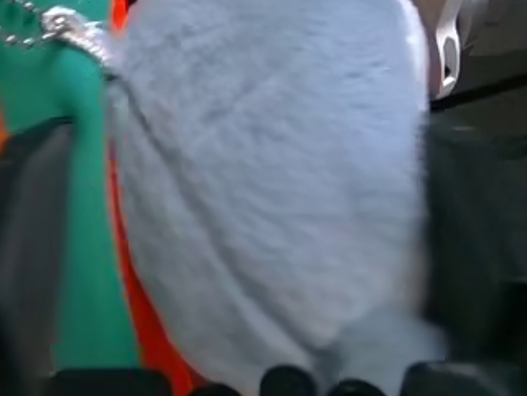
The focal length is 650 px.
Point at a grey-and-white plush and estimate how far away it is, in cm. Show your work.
Pixel: (272, 141)
Endpoints: (118, 172), (422, 155)
Span in the image = sqrt((422 - 118)^2 + (172 - 155)^2) = 304 px
Real span ≈ 4.8 cm
Distance = focal length * real span / span in the image = 650 * 4.8 / 304 = 10.3 cm
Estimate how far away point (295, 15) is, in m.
0.104
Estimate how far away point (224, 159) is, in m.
0.099
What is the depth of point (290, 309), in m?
0.093
